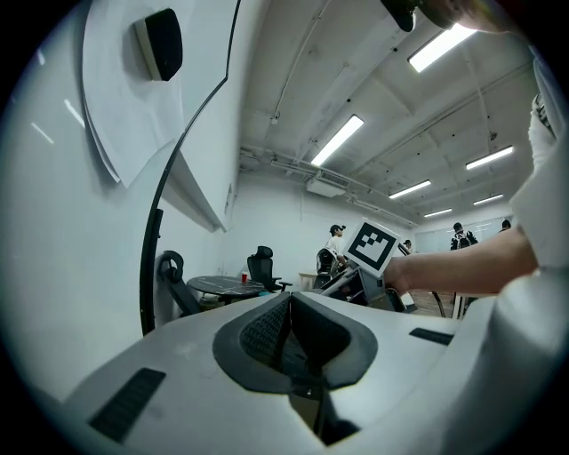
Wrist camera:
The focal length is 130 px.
[INFO] the surface at (268, 282) compared to the surface at (231, 198), nearer: The surface at (268, 282)
[INFO] spatial distance the surface at (268, 282) to the surface at (229, 220): 5.0 feet
[INFO] estimated depth of the surface at (229, 220): 8.9 feet
[INFO] the surface at (253, 155) z-depth: 8.3 feet
[INFO] distance from the surface at (253, 155) to the surface at (326, 225): 8.3 feet
[INFO] viewer distance to the surface at (168, 180): 2.1 feet
